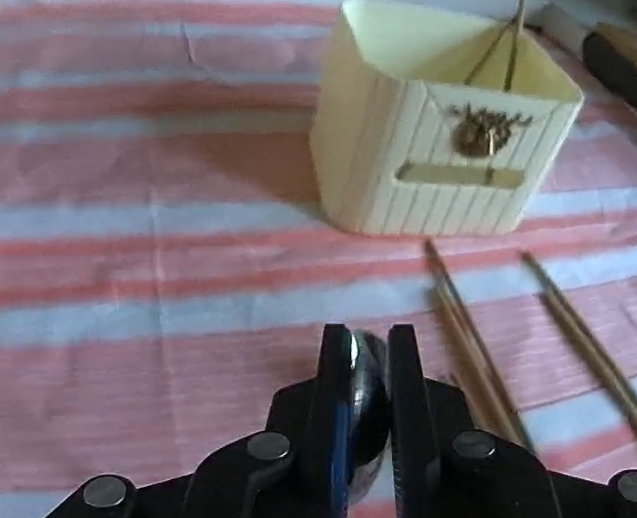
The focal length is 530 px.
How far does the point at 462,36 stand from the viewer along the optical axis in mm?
388

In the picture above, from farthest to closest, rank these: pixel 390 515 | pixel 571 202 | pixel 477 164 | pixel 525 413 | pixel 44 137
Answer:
pixel 571 202 > pixel 44 137 > pixel 477 164 > pixel 525 413 > pixel 390 515

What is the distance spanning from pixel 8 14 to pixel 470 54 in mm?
524

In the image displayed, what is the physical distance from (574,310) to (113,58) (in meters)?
0.468

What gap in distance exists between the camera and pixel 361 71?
300mm

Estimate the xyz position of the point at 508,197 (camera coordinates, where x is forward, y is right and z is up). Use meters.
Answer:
(0.363, 0.136, 0.043)

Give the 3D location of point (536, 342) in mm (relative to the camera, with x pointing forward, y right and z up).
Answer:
(329, 142, -57)

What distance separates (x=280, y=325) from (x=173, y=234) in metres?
0.096

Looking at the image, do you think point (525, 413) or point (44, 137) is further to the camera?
point (44, 137)

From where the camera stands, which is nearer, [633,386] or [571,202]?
[633,386]

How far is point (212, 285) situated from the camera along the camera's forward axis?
31.9 centimetres

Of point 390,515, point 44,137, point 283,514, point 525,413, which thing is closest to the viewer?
point 283,514

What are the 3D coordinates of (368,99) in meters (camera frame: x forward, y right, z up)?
(0.300, 0.029, 0.092)

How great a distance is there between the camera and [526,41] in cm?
37.3

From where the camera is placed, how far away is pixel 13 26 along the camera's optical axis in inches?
19.25

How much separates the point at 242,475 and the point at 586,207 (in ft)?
1.489

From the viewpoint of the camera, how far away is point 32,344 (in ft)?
0.874

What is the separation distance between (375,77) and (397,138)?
0.041 meters

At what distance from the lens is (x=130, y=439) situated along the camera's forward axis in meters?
0.245

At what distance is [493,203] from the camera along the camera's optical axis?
36.5cm

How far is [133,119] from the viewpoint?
16.28 inches

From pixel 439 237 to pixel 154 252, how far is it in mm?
200

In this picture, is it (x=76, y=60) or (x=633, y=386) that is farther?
(x=76, y=60)
